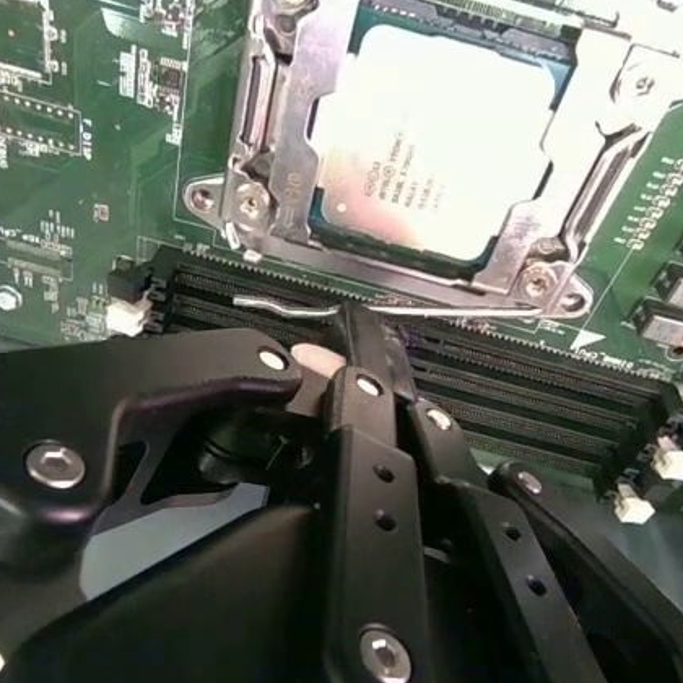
Operator: What's the minimum gripper opening that fits around the cpu?
Robot: 4.9 cm
Operator: the depth at the motherboard?
Robot: 15.6 cm
Operator: Please tell me the depth of the cpu as seen from the camera.
Robot: 13.3 cm
